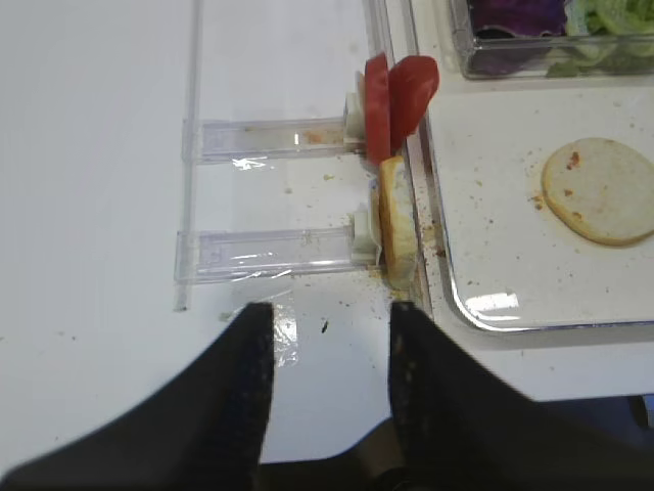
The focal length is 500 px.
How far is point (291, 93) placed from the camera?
441 mm

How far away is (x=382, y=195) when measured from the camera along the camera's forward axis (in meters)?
0.335

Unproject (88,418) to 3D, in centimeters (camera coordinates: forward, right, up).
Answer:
(33.4, -15.9, -13.0)

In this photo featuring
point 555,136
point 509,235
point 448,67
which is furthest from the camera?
point 448,67

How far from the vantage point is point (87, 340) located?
0.355 metres

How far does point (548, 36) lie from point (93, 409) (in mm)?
449

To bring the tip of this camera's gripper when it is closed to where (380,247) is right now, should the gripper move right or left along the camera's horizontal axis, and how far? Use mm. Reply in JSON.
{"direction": "right", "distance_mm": 34}

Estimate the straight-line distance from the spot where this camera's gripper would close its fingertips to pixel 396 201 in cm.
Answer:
19.4

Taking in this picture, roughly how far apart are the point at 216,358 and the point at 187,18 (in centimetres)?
45.4

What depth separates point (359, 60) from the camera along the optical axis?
17.99 inches

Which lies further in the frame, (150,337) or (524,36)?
(524,36)

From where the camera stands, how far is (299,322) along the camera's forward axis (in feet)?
1.185

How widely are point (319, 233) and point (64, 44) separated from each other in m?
0.298

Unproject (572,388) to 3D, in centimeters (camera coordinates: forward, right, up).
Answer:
(34.4, 16.7, -11.3)

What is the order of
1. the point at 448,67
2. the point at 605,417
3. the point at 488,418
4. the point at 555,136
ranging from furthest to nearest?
the point at 448,67
the point at 555,136
the point at 605,417
the point at 488,418

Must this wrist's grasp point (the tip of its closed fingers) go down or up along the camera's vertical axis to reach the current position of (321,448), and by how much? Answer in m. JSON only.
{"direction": "down", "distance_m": 0.120}

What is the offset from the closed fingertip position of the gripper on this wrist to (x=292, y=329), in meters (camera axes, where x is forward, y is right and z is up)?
(0.238, -0.027, -0.050)

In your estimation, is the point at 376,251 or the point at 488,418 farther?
the point at 376,251

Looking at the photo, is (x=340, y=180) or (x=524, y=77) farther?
(x=524, y=77)

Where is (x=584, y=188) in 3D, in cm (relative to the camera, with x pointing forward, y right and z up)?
(38.8, 19.7, 2.5)

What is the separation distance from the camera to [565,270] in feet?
1.230

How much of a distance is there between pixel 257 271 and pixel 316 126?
0.449ft

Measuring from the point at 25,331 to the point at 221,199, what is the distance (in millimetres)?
166

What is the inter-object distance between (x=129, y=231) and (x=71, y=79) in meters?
0.162

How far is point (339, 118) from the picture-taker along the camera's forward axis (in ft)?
1.411

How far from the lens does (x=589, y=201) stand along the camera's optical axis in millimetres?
384

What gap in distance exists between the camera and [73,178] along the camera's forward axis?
0.406 metres
